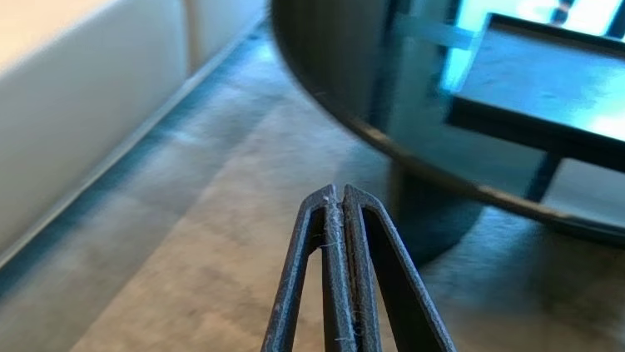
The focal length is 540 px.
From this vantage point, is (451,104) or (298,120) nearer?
(451,104)

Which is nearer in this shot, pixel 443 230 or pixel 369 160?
pixel 443 230

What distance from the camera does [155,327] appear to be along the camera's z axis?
2.991ft

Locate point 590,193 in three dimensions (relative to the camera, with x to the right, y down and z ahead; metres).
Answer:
(0.287, 0.019, 0.572)

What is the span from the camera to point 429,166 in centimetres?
59.0

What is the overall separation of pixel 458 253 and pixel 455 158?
528mm

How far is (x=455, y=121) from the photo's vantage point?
0.654 metres

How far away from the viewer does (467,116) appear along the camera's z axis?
662 millimetres

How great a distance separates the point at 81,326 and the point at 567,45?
88.0cm

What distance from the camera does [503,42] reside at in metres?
0.786

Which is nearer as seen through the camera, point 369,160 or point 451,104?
point 451,104

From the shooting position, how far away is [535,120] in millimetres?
642

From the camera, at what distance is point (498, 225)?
113.9 centimetres

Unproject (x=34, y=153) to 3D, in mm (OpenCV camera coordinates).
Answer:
(-428, -34, 830)

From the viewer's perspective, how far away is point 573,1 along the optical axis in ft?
3.033

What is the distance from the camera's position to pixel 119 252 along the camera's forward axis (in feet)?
3.406

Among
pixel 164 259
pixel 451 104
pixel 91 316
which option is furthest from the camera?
pixel 164 259

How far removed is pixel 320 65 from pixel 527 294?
1.975ft

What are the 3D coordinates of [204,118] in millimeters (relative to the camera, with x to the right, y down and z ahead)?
(-273, -140, 1382)

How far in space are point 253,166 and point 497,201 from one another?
0.769 metres

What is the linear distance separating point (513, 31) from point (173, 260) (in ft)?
2.301

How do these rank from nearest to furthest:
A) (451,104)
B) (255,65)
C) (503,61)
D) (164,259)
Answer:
(451,104)
(503,61)
(164,259)
(255,65)

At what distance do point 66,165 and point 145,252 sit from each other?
0.754ft
